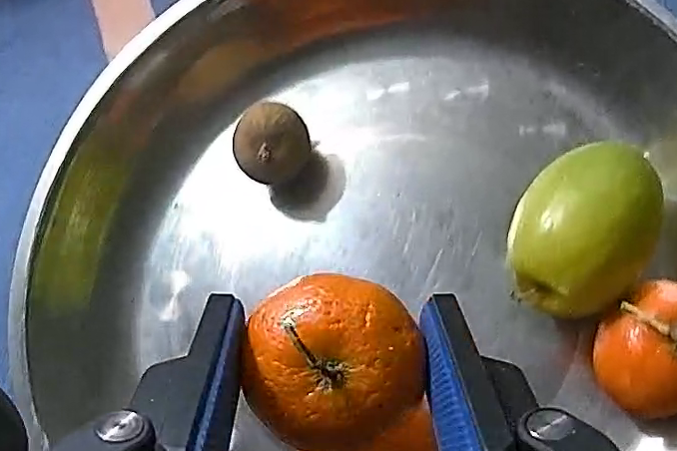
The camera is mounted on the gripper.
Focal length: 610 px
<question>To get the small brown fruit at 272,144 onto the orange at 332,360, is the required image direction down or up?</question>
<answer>down</answer>
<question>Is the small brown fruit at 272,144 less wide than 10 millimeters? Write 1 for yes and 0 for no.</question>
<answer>0</answer>
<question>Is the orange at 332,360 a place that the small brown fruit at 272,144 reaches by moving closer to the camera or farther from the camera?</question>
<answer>closer</answer>
